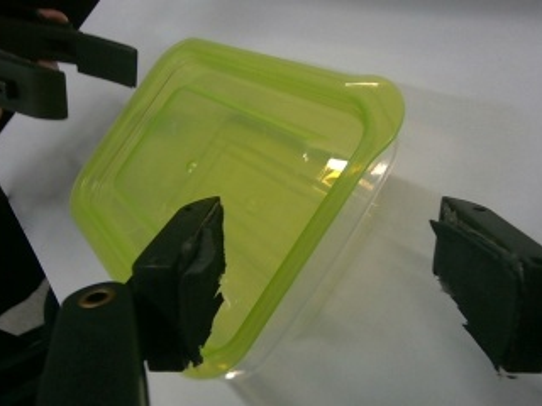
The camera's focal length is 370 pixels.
Q: At what distance from the camera does the green lid @ (x=231, y=161) appear? Answer in inches.
A: 8.5 inches.
Q: Between the surface at (x=320, y=132) and the surface at (x=266, y=34), which is nearer the lens?
A: The surface at (x=320, y=132).
Q: For this image, determine the depth of the surface at (x=495, y=181). Answer in inches.
A: 5.2 inches.
Q: From the camera, how far is the surface at (x=447, y=76)? Answer in inches.
A: 6.3 inches.
Q: How far is the surface at (x=320, y=132) to the surface at (x=341, y=183)? Answer in inches.
A: 1.5 inches.
Q: Let me know the depth of the surface at (x=341, y=183). Answer in inches.
A: 6.4 inches.
Q: camera to the surface at (x=197, y=386) longer than camera to the surface at (x=199, y=122)? (Y/N)
A: N.
